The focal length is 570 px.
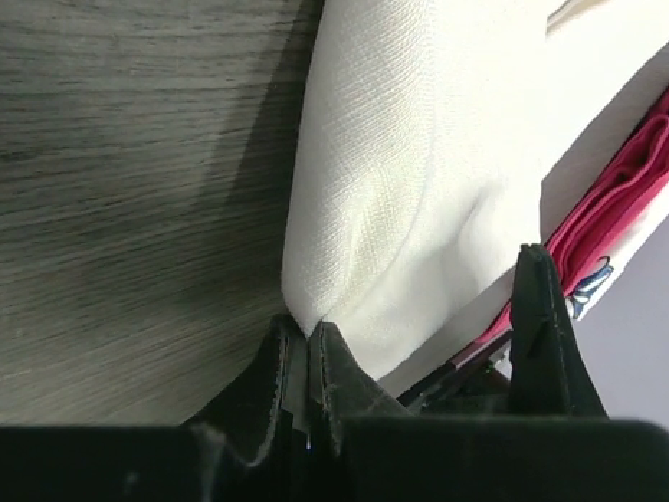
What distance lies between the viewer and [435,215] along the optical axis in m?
0.19

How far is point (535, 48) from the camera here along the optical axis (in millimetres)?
184

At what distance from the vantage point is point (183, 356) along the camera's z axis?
16.9cm

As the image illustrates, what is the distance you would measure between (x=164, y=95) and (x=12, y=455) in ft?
0.28

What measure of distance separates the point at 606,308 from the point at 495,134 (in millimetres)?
712

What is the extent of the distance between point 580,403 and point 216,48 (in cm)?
16.6

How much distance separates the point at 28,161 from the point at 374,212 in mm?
83

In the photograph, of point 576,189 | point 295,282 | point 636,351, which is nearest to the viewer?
point 295,282

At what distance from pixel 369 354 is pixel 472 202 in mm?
67

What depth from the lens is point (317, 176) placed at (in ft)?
0.44

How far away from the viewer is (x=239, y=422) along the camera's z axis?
7.5 centimetres

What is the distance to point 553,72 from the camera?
8.65 inches

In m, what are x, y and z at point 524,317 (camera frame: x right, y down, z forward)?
(0.074, 0.026, 0.223)

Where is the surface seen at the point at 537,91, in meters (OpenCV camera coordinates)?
(0.071, -0.056, 0.200)

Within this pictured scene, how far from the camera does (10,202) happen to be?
3.72 inches

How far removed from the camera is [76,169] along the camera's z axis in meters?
0.10

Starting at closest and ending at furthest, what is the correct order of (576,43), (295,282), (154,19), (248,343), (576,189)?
(154,19)
(295,282)
(248,343)
(576,43)
(576,189)

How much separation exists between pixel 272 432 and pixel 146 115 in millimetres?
65

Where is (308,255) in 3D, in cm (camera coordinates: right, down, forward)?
(-0.7, 0.1, 14.3)

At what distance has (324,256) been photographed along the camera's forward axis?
0.467 ft

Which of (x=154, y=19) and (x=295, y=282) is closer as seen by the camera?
(x=154, y=19)

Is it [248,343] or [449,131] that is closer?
[449,131]

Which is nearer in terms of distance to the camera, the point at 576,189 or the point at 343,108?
the point at 343,108
